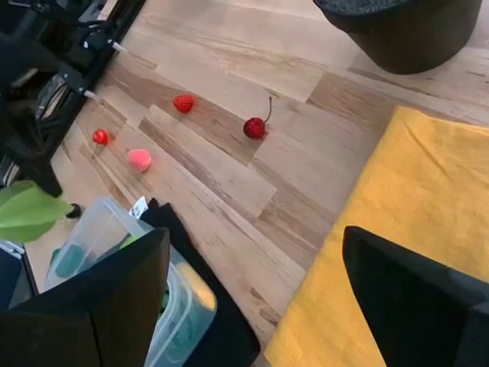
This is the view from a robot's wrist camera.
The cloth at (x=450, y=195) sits 18.5 cm from the gripper's fingertips.
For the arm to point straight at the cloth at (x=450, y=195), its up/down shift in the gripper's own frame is 3.1 cm down.
